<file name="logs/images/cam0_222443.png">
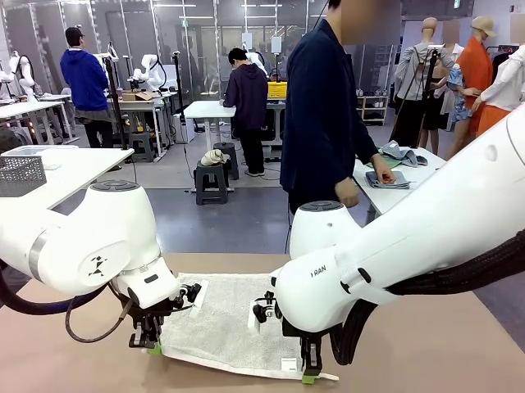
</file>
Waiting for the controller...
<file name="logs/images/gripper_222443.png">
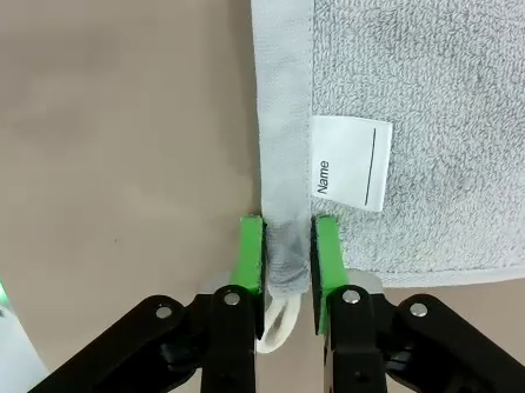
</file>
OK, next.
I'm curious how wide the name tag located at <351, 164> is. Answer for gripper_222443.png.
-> 2.6cm.
